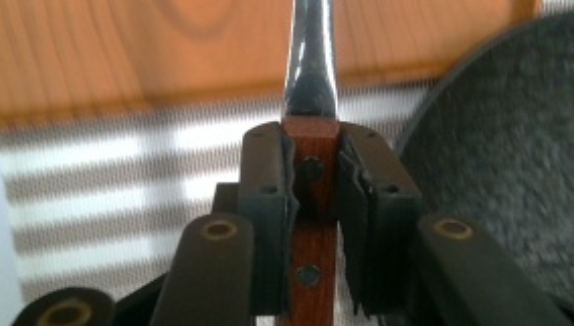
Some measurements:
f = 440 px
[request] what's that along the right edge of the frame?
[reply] round dark speckled dish or pan
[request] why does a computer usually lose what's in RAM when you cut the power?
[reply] RAM is normally volatile, so it needs constant power to hold its data.
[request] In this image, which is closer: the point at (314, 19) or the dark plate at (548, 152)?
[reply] point at (314, 19)
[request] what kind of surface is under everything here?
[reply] striped, ribbed woven mat
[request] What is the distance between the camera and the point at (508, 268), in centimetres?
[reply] 6.4
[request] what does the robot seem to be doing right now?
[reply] It's gripping a utensil by its wooden handle, probably to pick it up or move it.
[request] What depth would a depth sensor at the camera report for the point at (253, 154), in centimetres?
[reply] 8.8
